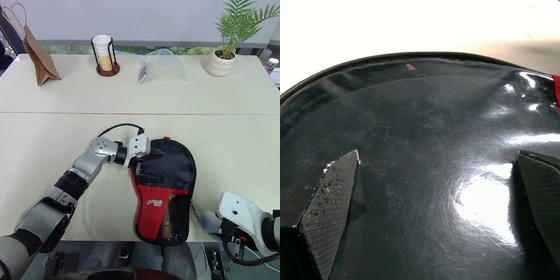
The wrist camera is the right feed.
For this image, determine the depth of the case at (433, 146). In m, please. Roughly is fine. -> Approximately 0.11 metres.
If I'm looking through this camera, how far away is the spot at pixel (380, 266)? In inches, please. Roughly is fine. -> Looks like 3 inches.
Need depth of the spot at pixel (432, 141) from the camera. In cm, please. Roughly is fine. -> That's 11 centimetres.
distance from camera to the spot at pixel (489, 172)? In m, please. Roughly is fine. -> 0.10 metres.
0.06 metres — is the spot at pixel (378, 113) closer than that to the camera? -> no
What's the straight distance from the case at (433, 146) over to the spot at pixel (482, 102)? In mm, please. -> That's roughly 40 millimetres.
